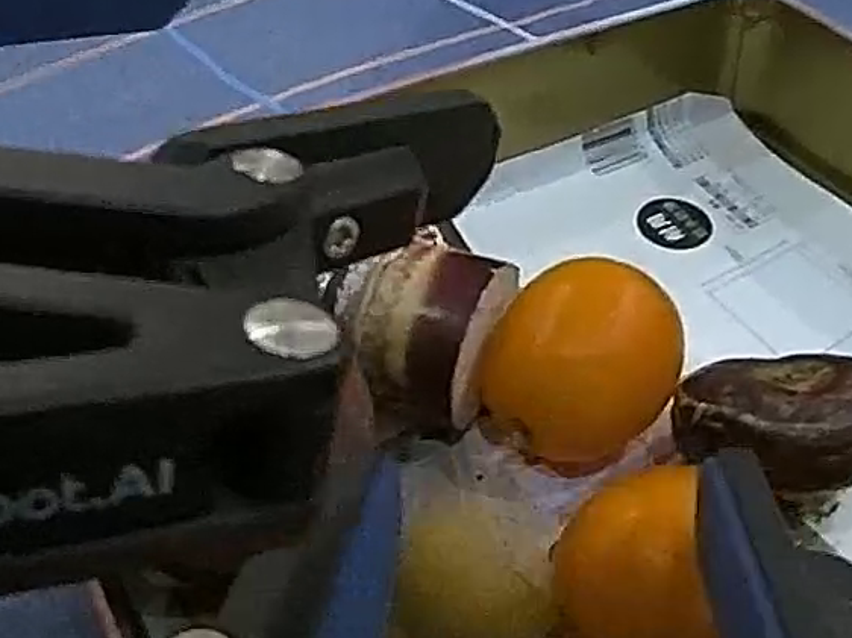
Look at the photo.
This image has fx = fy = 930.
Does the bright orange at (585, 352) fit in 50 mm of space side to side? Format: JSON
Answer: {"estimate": true}
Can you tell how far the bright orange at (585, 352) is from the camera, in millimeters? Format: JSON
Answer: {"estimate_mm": 161}
